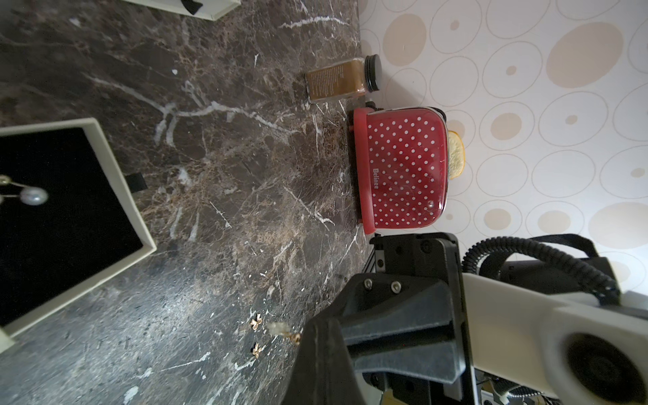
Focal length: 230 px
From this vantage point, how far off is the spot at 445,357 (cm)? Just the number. 11.9
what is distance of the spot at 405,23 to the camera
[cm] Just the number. 56.5
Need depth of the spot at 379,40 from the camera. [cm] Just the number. 60.2
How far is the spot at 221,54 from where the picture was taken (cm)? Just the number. 21.4
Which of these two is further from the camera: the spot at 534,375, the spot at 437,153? spot at 437,153
